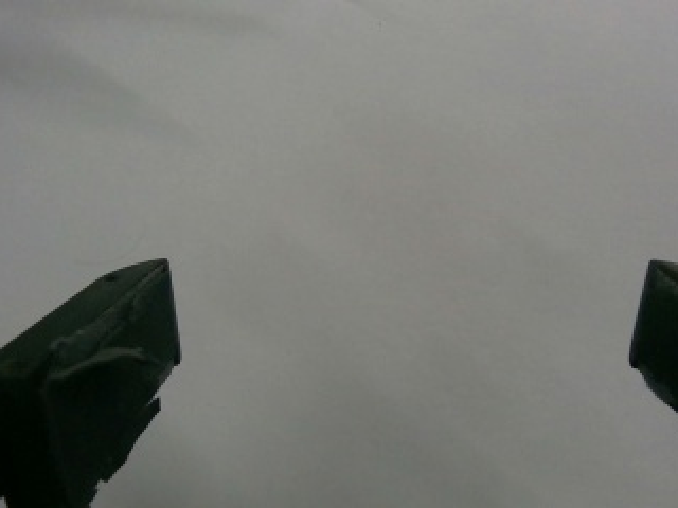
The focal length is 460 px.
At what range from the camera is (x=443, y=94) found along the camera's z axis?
241 mm

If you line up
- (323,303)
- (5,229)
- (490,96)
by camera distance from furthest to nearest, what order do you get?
(490,96) → (5,229) → (323,303)

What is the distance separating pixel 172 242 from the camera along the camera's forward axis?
20.3cm

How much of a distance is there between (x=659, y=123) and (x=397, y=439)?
20.8 cm

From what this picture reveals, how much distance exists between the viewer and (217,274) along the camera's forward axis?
0.196 metres

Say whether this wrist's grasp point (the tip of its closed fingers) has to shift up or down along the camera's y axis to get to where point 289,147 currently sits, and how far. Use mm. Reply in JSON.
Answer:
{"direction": "up", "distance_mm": 61}

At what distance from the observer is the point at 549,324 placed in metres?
0.183

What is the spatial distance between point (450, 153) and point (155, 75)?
16.3cm

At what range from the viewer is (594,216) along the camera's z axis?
0.206 metres

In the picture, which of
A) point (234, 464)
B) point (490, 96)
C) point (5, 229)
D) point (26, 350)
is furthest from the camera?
point (490, 96)

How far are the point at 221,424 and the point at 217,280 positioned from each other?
0.058m

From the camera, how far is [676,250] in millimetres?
197

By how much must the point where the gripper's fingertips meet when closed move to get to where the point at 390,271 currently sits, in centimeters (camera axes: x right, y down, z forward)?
(0.8, -0.1, 8.3)

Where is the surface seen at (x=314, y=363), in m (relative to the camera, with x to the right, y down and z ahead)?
(-0.009, 0.042, 0.179)

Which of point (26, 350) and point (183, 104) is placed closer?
point (26, 350)

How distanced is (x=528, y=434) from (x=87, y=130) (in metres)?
0.244

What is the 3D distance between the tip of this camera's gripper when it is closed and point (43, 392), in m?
0.074

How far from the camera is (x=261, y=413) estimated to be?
171 mm

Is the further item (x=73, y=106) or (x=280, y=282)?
(x=73, y=106)

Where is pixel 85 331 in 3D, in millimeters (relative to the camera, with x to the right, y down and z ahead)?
(-36, 11, 67)

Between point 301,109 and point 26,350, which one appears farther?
point 301,109

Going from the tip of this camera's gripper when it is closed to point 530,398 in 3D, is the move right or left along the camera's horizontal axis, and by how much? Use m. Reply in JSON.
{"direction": "right", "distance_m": 0.059}

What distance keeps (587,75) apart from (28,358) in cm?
28.0

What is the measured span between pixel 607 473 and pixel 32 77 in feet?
1.079

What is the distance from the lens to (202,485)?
161mm

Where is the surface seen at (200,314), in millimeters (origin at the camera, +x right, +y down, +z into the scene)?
(-56, 24, 189)

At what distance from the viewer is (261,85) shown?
0.808ft
